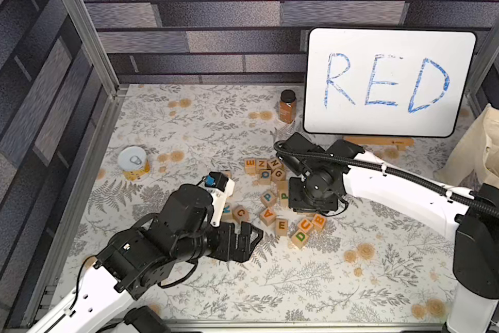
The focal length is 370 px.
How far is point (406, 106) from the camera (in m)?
1.004
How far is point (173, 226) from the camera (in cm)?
54.9
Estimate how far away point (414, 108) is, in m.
1.006
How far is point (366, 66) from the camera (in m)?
0.961
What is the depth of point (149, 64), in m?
1.210
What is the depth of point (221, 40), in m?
1.142
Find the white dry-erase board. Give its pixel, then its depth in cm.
(358, 81), 98.0 cm
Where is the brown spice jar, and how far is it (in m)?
(287, 104), 1.081 m
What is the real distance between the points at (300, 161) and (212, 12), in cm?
58.7
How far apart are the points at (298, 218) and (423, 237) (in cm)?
30.8
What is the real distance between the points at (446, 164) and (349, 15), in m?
0.492
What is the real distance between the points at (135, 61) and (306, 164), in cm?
78.3
